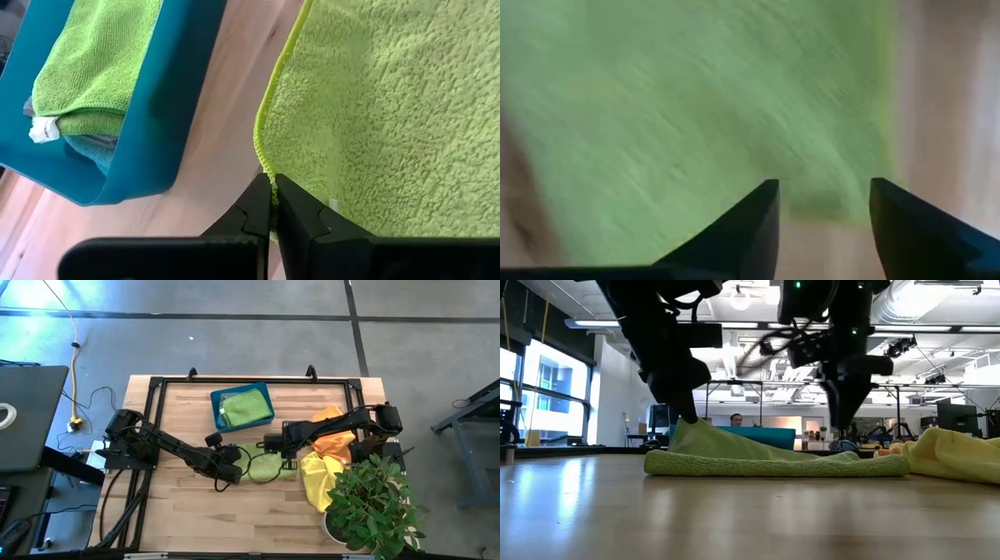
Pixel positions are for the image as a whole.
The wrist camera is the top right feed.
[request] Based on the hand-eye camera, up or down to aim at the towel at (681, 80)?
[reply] Up.
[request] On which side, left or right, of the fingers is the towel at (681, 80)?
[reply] Left.
